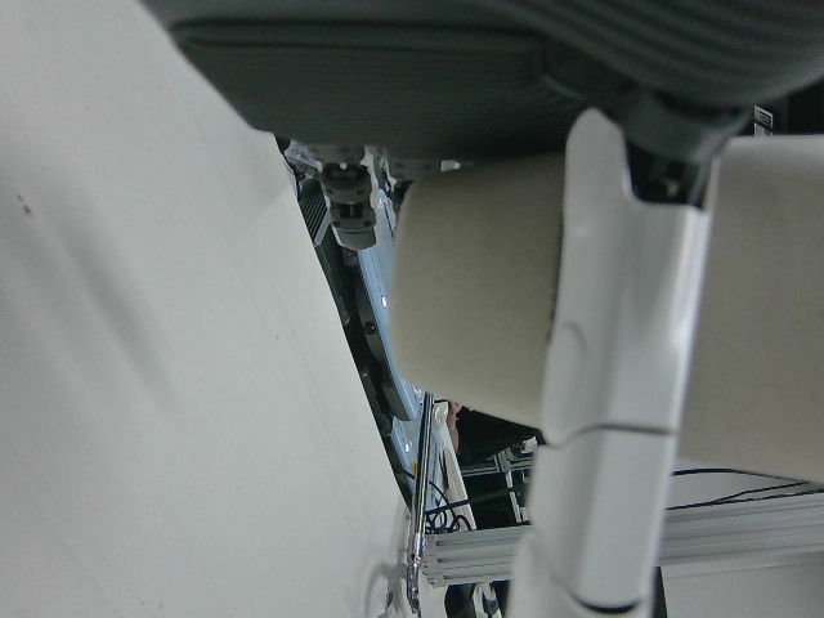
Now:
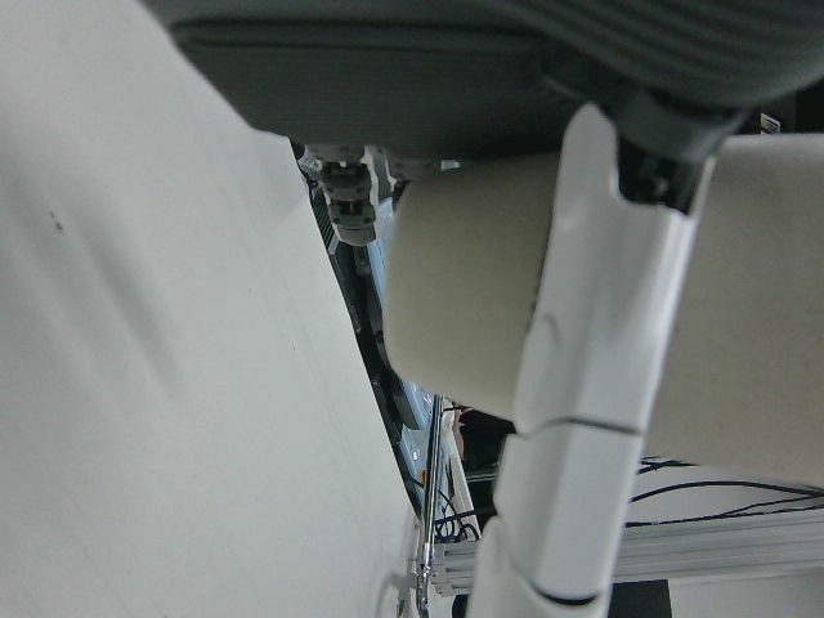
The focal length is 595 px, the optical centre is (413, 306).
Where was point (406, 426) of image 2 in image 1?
[396, 418]
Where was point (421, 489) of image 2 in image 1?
[413, 481]
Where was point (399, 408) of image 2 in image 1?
[389, 399]
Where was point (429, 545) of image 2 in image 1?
[420, 535]
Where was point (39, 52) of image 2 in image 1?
[5, 34]
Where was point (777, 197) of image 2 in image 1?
moved
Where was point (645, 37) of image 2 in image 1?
on the gripper
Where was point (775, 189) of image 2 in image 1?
moved
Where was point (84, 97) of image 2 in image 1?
[54, 80]
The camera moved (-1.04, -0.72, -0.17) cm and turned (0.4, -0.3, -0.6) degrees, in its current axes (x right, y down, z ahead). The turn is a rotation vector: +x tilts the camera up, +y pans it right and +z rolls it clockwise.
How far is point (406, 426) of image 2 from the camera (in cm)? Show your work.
Same point in image 1: (396, 418)
Lens distortion: small
Corrected for the turn = (396, 418) rotated by (-0.4, 0.3, 0.6) degrees = (398, 422)
Shift in x = 398 - 406 = -8 px, too small to triangulate
Depth ~ 81.0 cm
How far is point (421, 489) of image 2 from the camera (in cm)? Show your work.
Same point in image 1: (413, 481)
Lens distortion: small
Corrected for the turn = (413, 481) rotated by (-0.4, 0.3, 0.6) degrees = (414, 486)
Shift in x = 414 - 421 = -7 px, too small to triangulate
Depth ~ 82.5 cm
